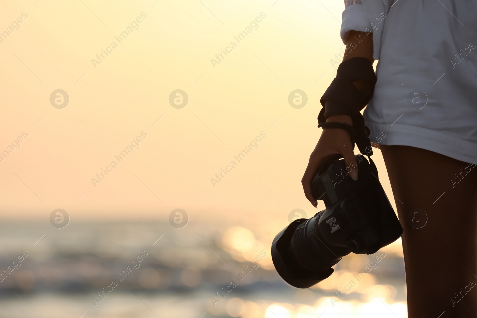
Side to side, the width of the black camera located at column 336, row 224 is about 13.3 cm.
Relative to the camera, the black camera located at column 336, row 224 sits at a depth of 81.5 cm.
